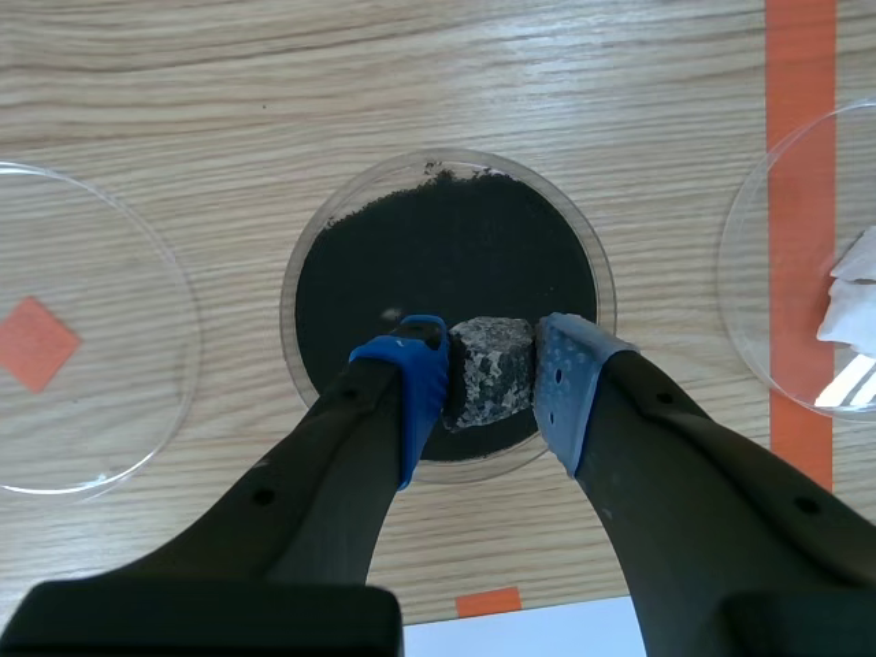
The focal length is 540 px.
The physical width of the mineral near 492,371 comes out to 2 cm.
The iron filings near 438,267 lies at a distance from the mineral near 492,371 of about 4 cm.
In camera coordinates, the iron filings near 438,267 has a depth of 16 cm.
